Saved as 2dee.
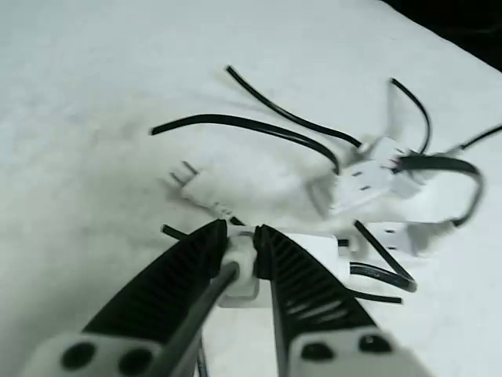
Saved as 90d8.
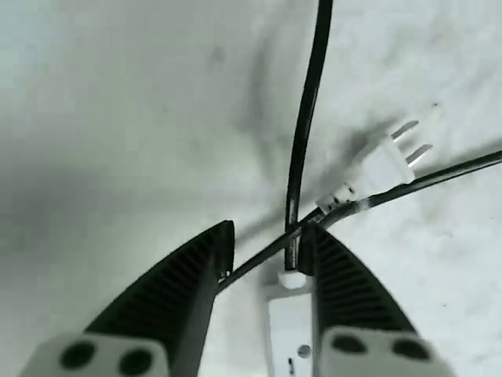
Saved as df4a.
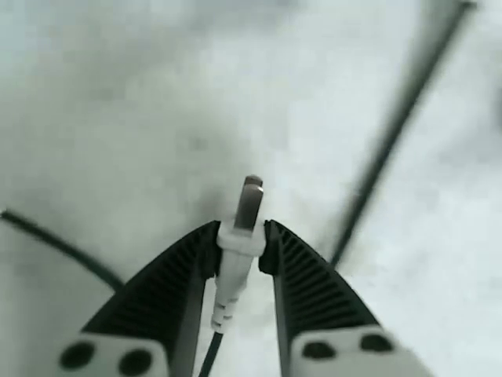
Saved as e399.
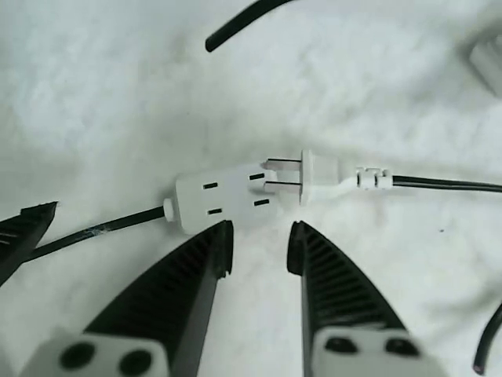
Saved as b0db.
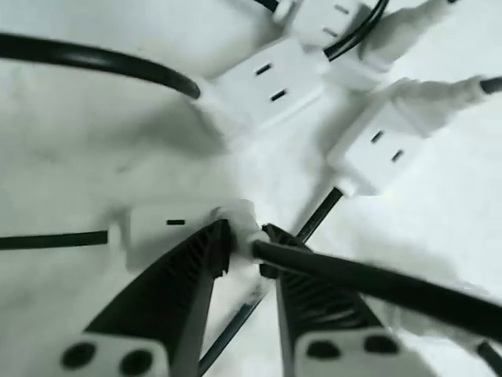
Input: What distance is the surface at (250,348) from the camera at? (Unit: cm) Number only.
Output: 15.9
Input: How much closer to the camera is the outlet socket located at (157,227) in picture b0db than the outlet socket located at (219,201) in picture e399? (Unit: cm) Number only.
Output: 2.8
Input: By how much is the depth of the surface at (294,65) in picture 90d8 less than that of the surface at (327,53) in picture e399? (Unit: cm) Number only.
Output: 3.8
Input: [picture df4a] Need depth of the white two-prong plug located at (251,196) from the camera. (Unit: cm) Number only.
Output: 12.0
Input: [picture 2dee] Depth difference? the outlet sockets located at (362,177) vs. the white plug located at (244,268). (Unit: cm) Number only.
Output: 12.1
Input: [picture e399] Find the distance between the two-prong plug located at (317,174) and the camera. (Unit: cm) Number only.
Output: 17.1
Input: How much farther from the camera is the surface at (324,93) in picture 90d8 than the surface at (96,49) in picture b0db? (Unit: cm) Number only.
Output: 6.4
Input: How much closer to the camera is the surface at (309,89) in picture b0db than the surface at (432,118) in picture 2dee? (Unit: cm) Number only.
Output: 17.9
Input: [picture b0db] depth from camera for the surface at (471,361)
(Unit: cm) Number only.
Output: 17.2
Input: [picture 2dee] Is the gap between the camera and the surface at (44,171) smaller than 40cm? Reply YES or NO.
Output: YES
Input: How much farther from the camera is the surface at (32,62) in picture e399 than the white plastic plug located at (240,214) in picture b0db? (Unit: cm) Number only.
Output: 6.0
